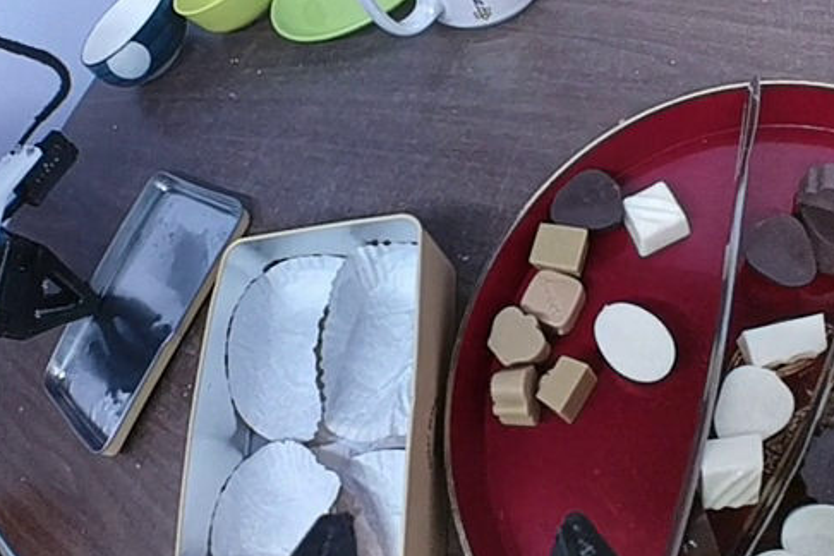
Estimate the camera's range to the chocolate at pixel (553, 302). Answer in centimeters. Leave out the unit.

26

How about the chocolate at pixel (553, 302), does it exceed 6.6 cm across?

no

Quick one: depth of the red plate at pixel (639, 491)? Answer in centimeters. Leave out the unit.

21

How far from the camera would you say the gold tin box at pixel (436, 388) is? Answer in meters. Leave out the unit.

0.25

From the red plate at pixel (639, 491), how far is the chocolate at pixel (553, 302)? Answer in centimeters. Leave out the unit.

9

